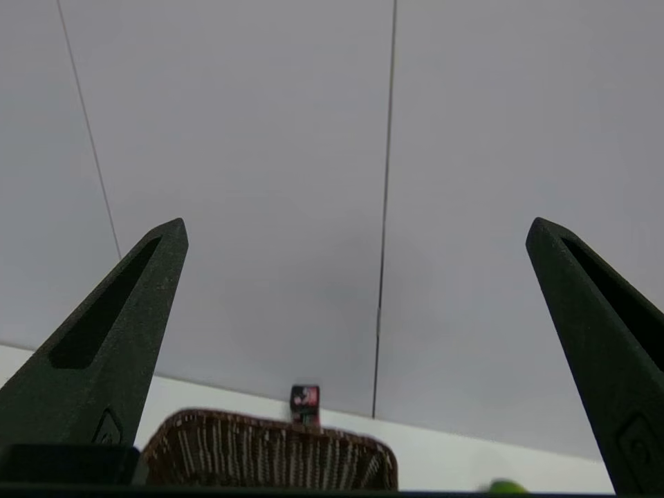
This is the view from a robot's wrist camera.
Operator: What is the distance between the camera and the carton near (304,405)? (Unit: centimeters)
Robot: 63.3 cm.
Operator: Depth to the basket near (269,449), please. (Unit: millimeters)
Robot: 536 mm.
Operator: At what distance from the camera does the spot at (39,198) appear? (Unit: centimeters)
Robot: 62.0 cm.
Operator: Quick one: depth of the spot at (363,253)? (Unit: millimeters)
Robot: 556 mm.
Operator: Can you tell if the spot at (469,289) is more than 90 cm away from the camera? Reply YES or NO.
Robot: NO.
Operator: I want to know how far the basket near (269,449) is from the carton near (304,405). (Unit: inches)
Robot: 4.2 in.
